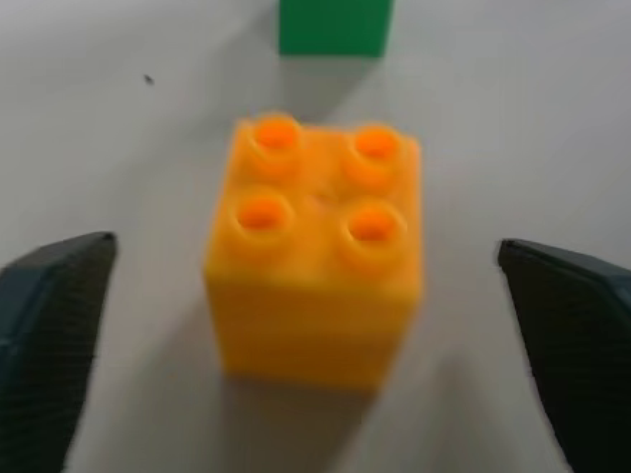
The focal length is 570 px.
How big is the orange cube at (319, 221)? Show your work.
Physical span: about 4.7 cm
Edge pixels: (301, 381), (331, 129)
Span in the image = sqrt((331 - 301)^2 + (381 - 129)^2) = 254 px
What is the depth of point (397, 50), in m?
0.177
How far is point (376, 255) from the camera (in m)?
0.083
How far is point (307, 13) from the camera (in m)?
0.162
